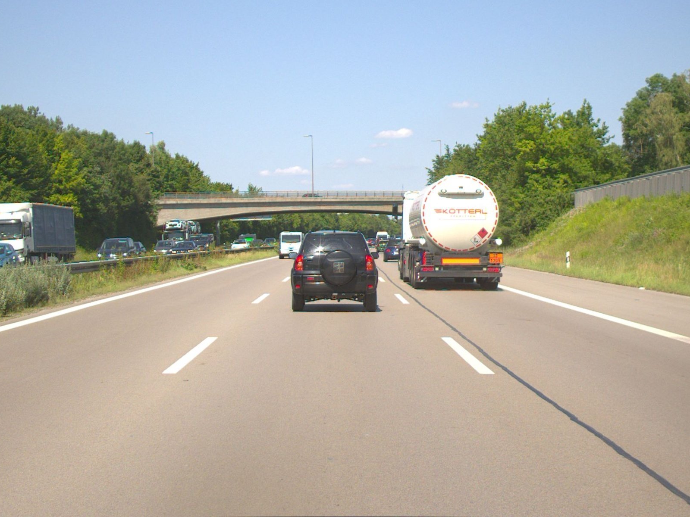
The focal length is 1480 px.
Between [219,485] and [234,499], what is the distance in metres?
0.57

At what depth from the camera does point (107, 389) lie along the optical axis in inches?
580

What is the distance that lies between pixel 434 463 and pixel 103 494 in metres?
2.40

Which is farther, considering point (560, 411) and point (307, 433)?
point (560, 411)

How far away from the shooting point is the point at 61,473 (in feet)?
31.3

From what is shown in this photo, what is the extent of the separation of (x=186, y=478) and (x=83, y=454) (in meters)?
1.31

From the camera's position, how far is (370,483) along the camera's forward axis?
9090 mm

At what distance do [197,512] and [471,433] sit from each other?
3.91 meters

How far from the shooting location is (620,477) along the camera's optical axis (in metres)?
9.46

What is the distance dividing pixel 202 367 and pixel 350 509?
30.1 ft

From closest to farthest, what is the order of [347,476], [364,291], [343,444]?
[347,476], [343,444], [364,291]

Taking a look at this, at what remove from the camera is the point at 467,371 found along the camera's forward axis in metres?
16.9

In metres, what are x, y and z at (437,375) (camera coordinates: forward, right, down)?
(16.43, 1.03, 1.29)

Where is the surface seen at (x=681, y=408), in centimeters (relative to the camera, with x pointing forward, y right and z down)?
(1338, 304, 135)

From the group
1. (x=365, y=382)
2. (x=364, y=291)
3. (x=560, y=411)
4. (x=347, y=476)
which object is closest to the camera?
(x=347, y=476)

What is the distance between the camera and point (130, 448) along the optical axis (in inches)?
418

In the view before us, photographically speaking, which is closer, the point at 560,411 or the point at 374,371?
the point at 560,411

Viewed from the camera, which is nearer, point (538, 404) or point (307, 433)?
point (307, 433)

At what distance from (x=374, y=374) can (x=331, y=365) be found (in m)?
1.47

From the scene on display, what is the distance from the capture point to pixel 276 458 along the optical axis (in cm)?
1016

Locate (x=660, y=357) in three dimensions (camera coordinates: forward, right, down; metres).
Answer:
(19.02, 4.05, 1.27)

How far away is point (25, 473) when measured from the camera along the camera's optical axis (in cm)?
948

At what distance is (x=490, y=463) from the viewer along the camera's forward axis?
10.0m
